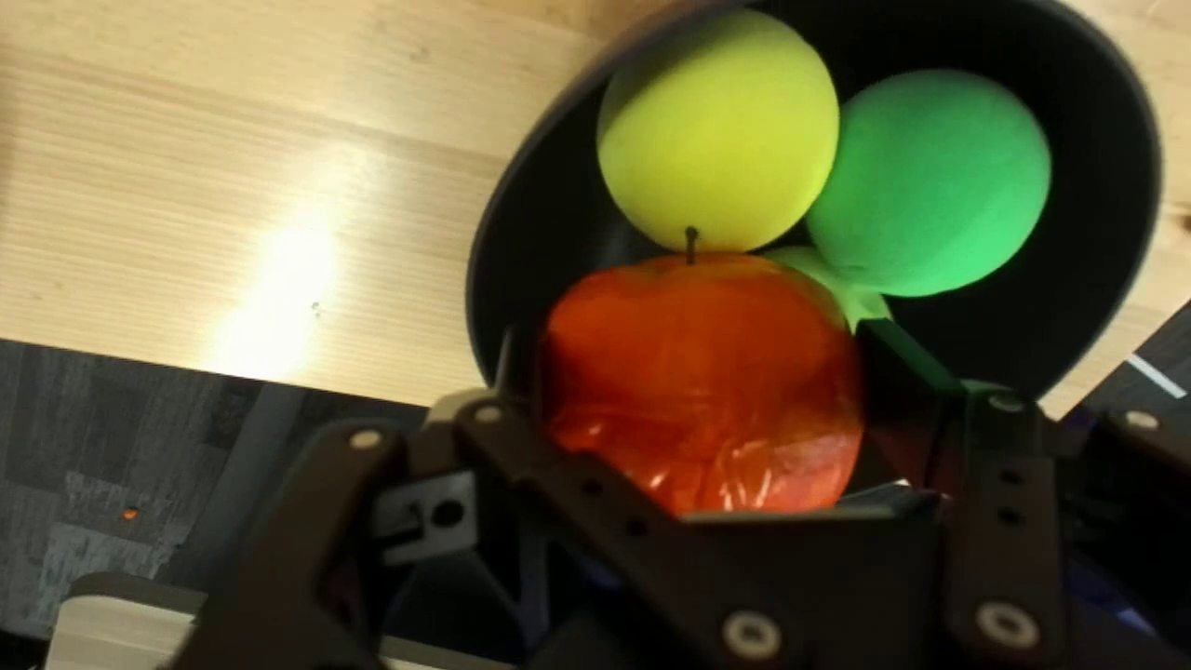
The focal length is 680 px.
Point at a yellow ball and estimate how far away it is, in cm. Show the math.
Pixel: (721, 105)
Endpoints: (608, 187), (833, 91)
Span in pixels = √((833 − 608)² + (187 − 91)²) = 245 px
Physical span ≈ 5.8 cm
Depth = focal length × physical span ÷ span in pixels = 680 × 5.8 ÷ 245 = 16.1 cm
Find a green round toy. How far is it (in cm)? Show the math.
Pixel: (924, 215)
Endpoints: (897, 295), (971, 74)
Span in pixels = √((971 − 897)² + (295 − 74)²) = 233 px
Physical span ≈ 5.6 cm
Depth = focal length × physical span ÷ span in pixels = 680 × 5.6 ÷ 233 = 16.3 cm
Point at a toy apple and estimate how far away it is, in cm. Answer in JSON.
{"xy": [701, 356], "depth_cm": 13.7}
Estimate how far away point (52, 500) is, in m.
1.814
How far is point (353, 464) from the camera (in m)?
0.102
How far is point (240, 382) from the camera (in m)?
1.530
